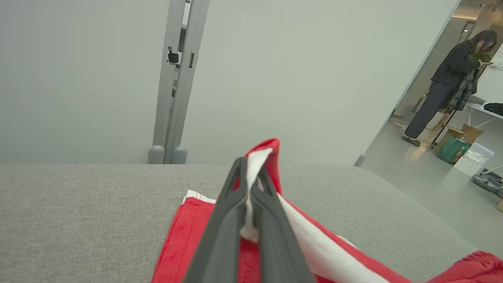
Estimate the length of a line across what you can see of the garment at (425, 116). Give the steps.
Actual size ≈ 77.0 cm
Endpoints: (414, 137), (444, 83)
Apparent size = √((444 − 414)² + (137 − 83)²) = 62 px
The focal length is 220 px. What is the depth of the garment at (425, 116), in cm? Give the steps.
Distance from the camera = focal length × actual size / apparent size = 220 × 77.0 / 62 = 273.2 cm
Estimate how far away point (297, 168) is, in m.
0.458
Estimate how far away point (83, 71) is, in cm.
43.8
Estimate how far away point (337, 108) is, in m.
0.843
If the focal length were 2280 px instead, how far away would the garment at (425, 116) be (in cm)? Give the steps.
Distance from the camera = focal length × actual size / apparent size = 2280 × 77.0 / 62 = 2831.6 cm
